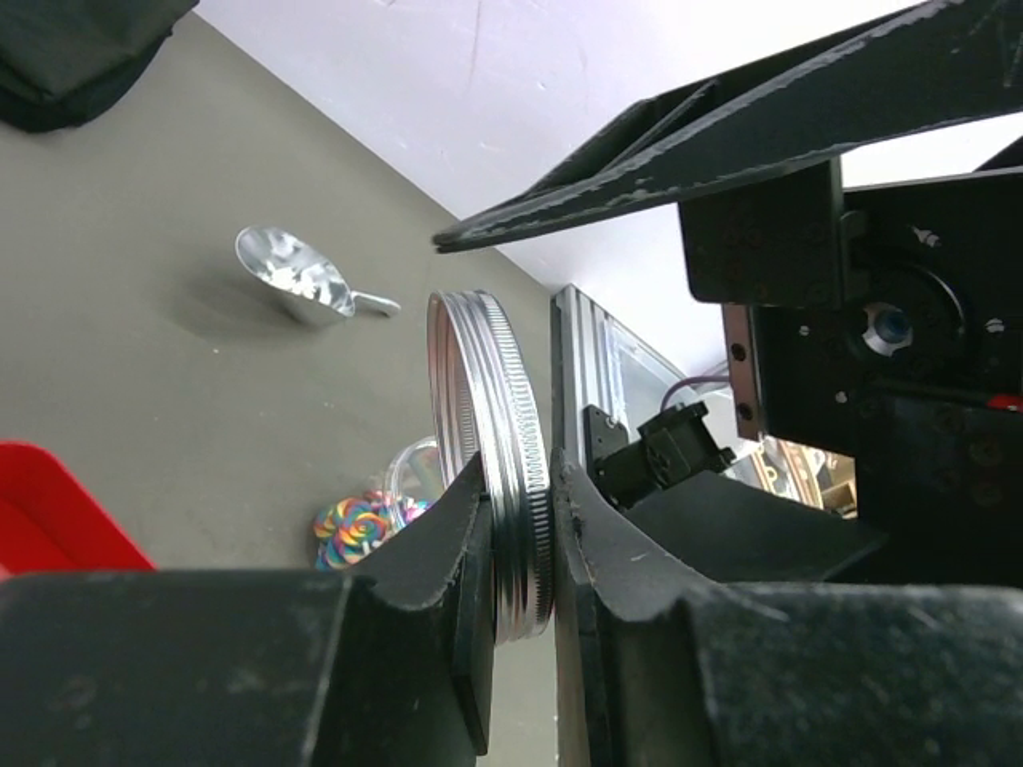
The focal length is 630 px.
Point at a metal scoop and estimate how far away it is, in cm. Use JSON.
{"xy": [307, 283], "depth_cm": 45.3}
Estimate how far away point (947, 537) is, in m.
0.144
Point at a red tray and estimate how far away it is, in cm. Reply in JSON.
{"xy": [55, 528], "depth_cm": 28.9}
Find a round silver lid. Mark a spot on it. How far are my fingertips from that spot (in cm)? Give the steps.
Where the fingertips would meet: pixel (523, 465), depth ≈ 14.9 cm
Round silver lid: pixel (485, 406), depth ≈ 11.5 cm
Forward = object depth - fingertip depth = 11.5 - 14.9 = -3.4 cm
Right of the fingertips ≈ -0.7 cm
Down from the fingertips ≈ -1.5 cm
Distance = sqrt(forward^2 + right^2 + down^2) = sqrt((-3.4)^2 + (-0.7)^2 + (-1.5)^2) = 3.8 cm
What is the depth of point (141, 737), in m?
0.029
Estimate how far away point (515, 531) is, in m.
0.111
